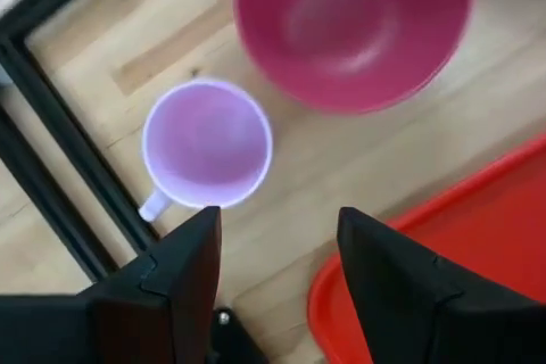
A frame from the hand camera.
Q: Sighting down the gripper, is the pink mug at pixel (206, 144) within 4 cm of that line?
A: no
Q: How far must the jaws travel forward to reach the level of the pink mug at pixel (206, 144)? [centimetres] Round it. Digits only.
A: 21
